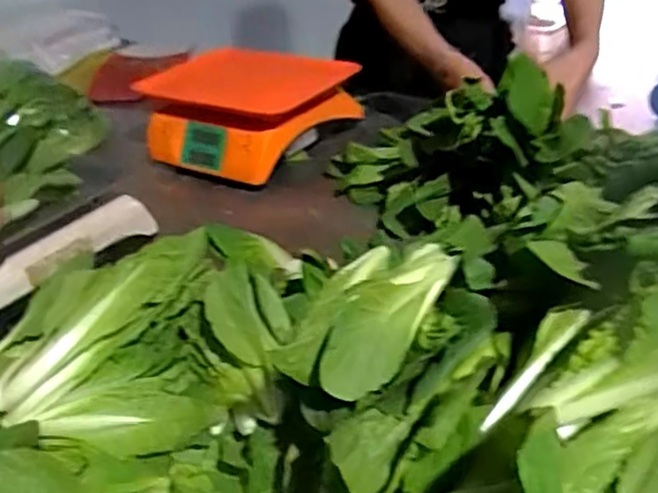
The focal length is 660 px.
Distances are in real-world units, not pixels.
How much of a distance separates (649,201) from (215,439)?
0.37 metres

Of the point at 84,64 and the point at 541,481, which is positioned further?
the point at 84,64

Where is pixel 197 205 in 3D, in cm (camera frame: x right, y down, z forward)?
(-21.1, -6.6, 107.1)

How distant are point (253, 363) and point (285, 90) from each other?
74.3 cm

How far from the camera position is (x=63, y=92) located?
3.989 ft

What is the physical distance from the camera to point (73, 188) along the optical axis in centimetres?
77.0

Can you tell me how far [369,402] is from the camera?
40.0cm

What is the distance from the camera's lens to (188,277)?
0.59 m

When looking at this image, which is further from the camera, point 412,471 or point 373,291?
point 373,291

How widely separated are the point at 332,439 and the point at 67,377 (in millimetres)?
282

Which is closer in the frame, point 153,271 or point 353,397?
point 353,397

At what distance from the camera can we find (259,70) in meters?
1.19

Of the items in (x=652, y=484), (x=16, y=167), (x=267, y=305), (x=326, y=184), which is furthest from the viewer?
(x=326, y=184)

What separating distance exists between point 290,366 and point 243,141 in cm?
67.7

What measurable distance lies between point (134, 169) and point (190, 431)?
2.438 ft

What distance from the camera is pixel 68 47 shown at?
207.8 cm

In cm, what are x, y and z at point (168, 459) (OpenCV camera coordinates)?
(-13.0, 17.3, 54.1)

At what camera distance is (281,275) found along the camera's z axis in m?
0.80

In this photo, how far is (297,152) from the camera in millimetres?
1178

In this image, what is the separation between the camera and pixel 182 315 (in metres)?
0.60

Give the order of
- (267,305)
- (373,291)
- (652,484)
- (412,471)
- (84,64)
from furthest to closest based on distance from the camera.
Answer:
1. (84,64)
2. (267,305)
3. (373,291)
4. (412,471)
5. (652,484)

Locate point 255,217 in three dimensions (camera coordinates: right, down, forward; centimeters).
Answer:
(-11.0, -4.3, 100.3)

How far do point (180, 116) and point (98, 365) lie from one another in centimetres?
65.7
